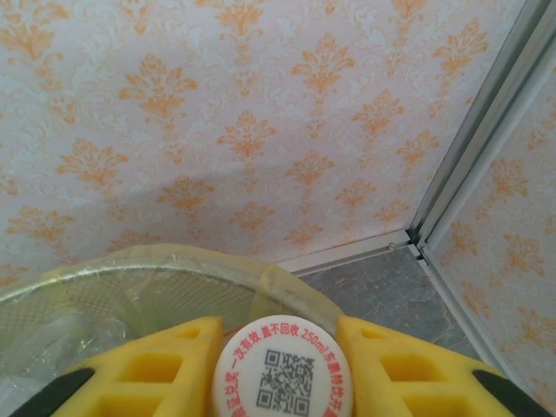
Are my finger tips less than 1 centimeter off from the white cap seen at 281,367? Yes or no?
No
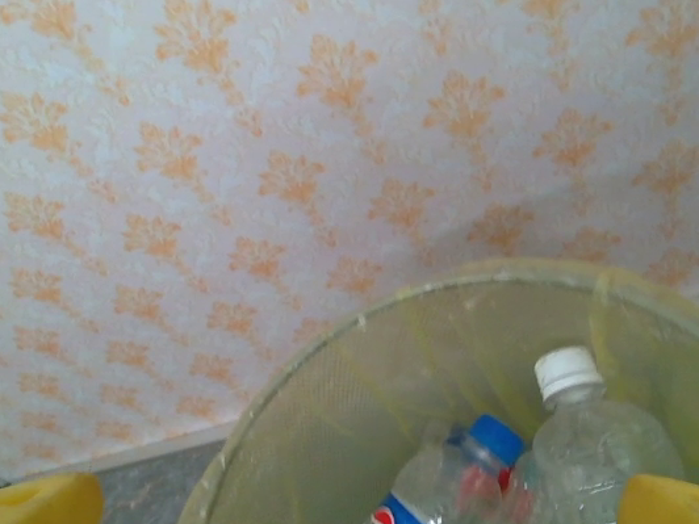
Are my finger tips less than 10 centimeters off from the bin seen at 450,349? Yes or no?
No
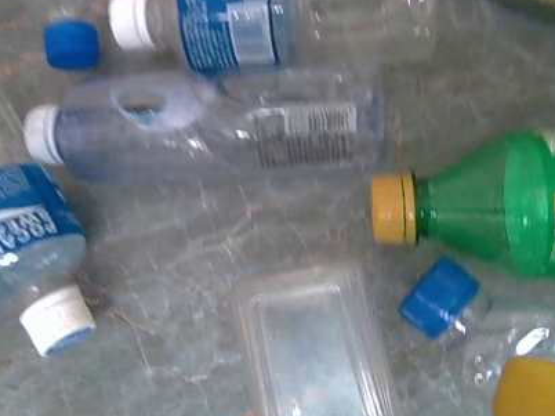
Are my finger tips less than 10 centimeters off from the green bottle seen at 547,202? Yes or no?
No
